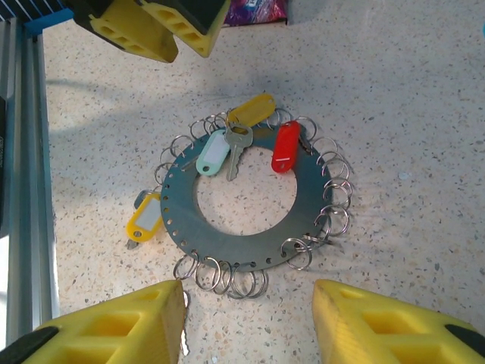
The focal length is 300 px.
If a tracker's offset is estimated x minus true x (rightward positive), and it put the estimate on the red key at (283, 161) when the truth was the yellow tag at (142, 227), is the offset negative or positive? Positive.
If the image were rotated 180 degrees in its own plane, which side of the red key at (283, 161) would the yellow tag at (142, 227) be on, left or right? Right.
Using screen coordinates where y increases downward, is the dy needed to move a cursor from the silver key at (238, 142) to the yellow tag at (142, 227) positive or negative? Positive.
